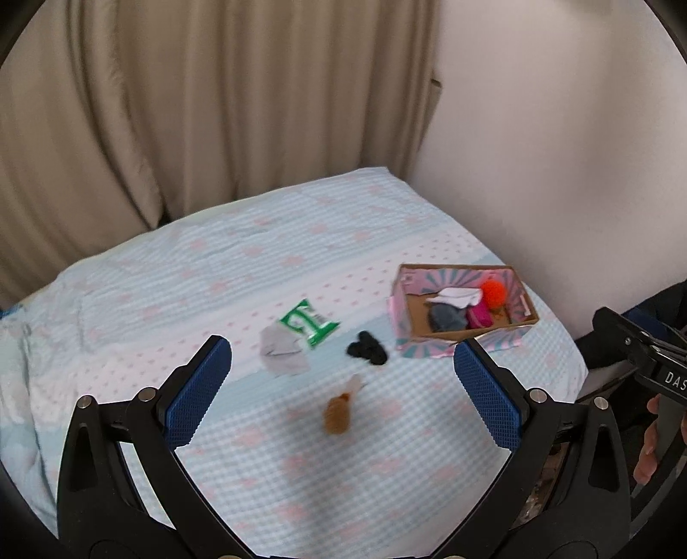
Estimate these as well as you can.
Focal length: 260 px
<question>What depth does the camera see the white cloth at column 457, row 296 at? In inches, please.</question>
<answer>21.5</answer>
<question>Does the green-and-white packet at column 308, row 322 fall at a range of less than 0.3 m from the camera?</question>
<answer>no</answer>
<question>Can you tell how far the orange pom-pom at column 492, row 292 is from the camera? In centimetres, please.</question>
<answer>56.7</answer>
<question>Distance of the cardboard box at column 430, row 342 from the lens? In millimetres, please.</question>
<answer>462</answer>
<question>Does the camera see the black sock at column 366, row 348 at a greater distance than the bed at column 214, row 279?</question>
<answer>no</answer>
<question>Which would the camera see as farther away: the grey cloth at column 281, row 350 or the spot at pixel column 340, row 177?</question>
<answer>spot at pixel column 340, row 177</answer>
